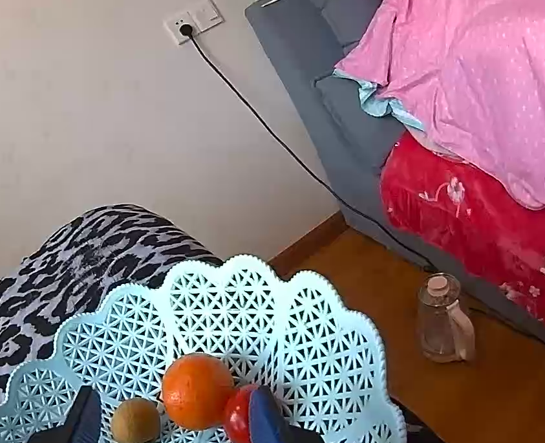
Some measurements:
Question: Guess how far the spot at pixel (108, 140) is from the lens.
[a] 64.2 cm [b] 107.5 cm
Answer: b

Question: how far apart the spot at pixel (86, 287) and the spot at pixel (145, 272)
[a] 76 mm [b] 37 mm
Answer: a

